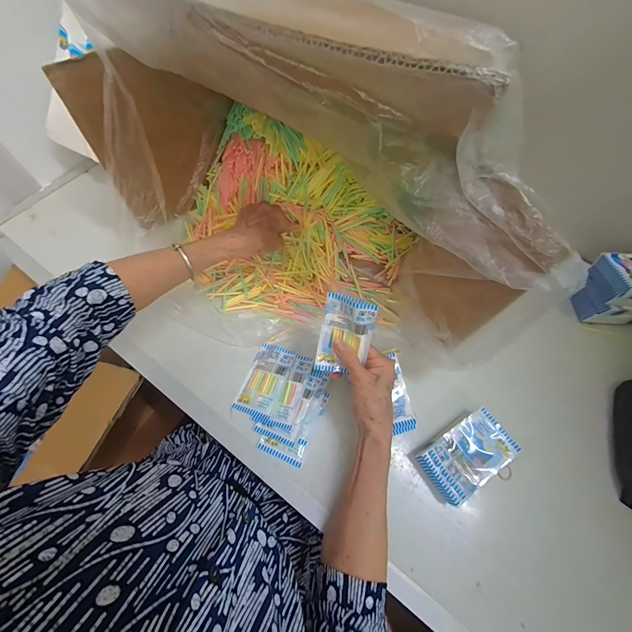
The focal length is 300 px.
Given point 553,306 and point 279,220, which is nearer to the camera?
point 279,220

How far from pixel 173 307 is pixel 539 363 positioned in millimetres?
625

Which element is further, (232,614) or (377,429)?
(377,429)

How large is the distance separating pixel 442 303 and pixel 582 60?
1.890 feet

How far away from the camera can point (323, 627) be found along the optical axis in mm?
294

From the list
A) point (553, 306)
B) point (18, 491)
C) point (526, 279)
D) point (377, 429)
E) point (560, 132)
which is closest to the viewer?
point (18, 491)

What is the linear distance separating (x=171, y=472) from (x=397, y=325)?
1.172 ft

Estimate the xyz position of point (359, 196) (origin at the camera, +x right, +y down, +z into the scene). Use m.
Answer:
(0.072, -0.200, 0.507)

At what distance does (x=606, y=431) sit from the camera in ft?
1.446

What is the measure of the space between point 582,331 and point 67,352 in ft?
2.329

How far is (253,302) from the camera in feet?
1.643

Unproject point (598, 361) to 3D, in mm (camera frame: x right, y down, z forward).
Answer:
(448, 73, 480)

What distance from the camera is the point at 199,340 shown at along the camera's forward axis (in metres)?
0.477

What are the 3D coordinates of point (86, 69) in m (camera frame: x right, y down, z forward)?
(-0.252, -0.272, 0.334)

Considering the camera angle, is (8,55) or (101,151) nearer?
(101,151)

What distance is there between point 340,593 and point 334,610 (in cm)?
1.4

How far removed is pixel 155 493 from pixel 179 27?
375mm

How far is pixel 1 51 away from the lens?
0.609m

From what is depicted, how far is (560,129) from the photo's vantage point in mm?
603

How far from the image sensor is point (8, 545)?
17.6 centimetres

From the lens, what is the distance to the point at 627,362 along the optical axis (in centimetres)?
46.8

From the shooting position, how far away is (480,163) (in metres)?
0.227

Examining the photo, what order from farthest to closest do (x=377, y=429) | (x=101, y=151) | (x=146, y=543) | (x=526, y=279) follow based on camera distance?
(x=101, y=151) → (x=377, y=429) → (x=526, y=279) → (x=146, y=543)
